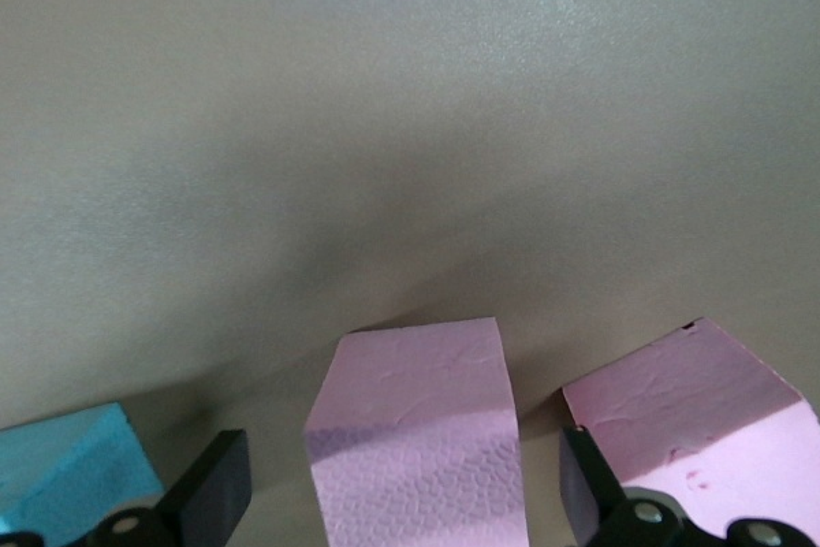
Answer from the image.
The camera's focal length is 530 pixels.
Give the lateral move that would center the gripper on the pink block located at x=412, y=434.
right: 0.3 cm
What's the image-vertical offset of the pink block located at x=412, y=434 from the gripper's line in the wrist camera?
up: 1.1 cm
From the camera, how far is the pink block located at x=412, y=434?
about 14.2 cm
